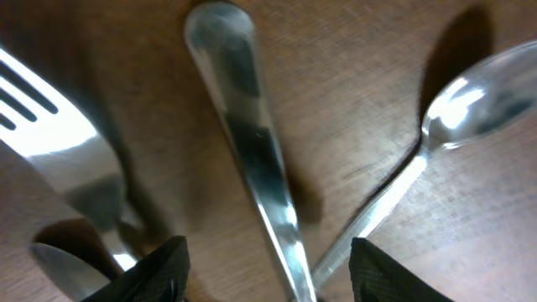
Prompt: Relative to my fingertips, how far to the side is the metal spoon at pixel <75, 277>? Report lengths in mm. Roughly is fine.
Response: 73 mm to the left

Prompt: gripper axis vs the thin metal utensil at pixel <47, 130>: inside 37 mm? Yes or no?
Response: no

